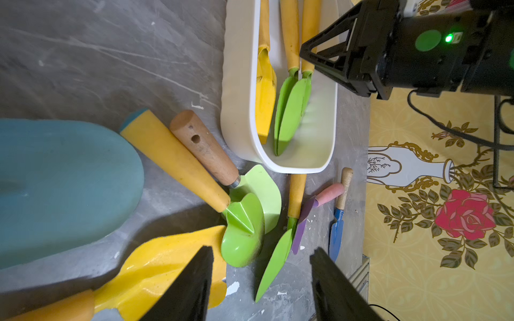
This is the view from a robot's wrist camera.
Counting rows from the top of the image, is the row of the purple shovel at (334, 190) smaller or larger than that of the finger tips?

Smaller.

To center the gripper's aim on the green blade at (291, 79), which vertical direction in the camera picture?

Up.

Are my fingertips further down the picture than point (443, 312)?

No.

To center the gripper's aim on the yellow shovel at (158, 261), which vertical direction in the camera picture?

Down.

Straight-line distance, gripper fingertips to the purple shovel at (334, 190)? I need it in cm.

Approximately 31.7 cm.

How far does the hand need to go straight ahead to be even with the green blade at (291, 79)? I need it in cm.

Approximately 17.8 cm.

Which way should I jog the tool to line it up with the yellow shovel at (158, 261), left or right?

Left.

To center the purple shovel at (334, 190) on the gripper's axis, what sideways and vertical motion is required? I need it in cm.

Right by 15.9 cm, down by 13.7 cm.

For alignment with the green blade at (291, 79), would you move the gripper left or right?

Right.

